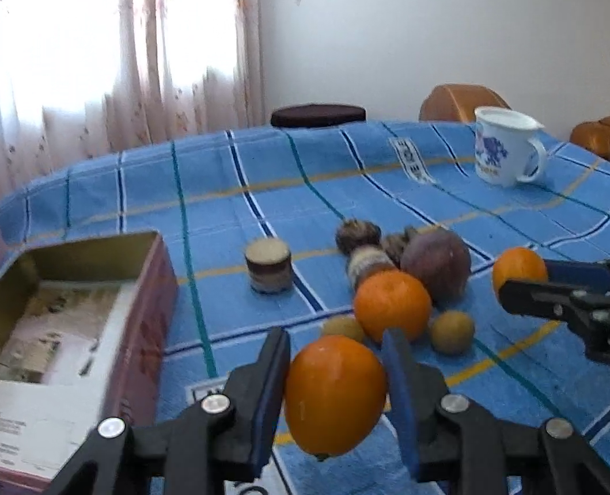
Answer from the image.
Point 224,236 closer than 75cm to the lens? Yes
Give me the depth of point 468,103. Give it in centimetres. 127.7
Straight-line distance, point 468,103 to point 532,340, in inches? 54.6
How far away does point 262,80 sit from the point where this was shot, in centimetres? 239.5
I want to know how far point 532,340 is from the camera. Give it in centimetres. 18.6
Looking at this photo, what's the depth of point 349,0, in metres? 2.047
